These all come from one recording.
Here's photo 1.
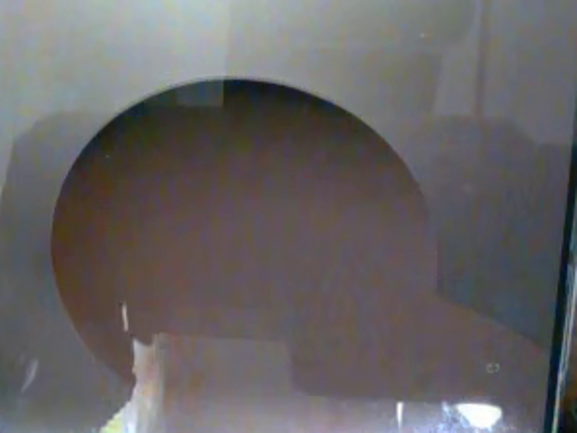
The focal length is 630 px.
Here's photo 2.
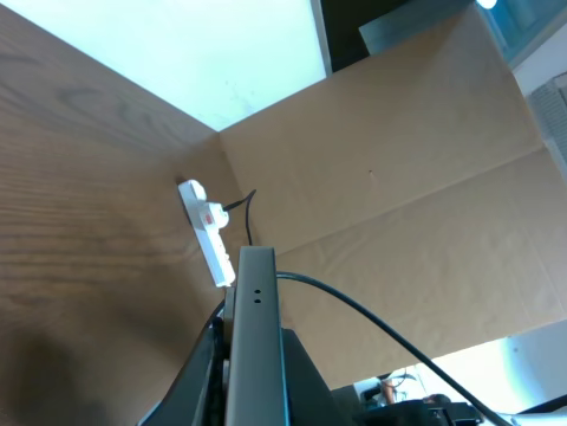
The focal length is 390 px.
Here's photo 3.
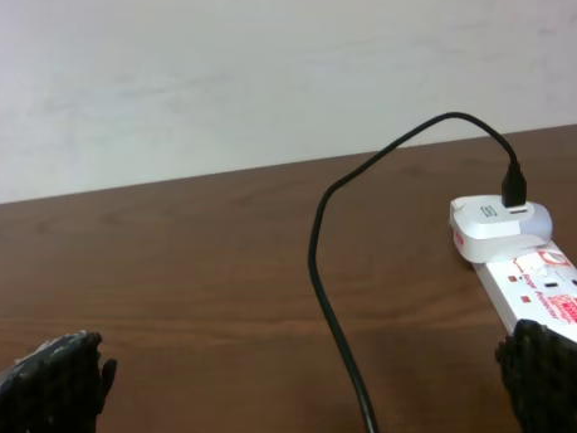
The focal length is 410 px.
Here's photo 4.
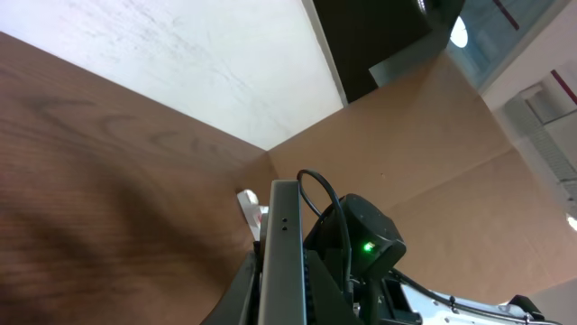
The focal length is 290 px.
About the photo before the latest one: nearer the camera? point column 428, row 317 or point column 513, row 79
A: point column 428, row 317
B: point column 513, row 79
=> A
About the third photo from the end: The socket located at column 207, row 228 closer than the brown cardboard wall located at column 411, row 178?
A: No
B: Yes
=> B
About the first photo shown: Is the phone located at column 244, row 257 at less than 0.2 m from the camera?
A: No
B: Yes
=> B
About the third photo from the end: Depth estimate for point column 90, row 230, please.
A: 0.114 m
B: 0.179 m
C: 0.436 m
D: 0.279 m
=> C
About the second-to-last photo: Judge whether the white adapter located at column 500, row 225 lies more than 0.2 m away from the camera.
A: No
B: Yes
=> B
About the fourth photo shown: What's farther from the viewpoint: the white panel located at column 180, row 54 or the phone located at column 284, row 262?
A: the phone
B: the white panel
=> B
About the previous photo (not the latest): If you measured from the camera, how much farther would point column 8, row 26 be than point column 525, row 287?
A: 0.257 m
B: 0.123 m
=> A
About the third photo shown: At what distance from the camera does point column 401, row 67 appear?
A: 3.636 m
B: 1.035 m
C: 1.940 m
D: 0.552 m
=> D
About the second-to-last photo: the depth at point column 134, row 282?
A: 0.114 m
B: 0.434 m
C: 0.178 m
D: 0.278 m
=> B
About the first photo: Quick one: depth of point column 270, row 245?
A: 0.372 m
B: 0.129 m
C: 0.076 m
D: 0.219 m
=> C
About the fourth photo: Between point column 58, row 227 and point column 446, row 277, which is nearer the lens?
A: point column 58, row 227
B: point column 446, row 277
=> A
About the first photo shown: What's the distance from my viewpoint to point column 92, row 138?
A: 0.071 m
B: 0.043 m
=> A
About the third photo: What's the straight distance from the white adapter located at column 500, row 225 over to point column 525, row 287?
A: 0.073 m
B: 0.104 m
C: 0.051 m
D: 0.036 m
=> C
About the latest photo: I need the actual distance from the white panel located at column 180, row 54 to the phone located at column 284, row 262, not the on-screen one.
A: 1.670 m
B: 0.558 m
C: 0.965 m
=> B
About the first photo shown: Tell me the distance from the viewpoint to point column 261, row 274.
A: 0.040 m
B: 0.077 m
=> B
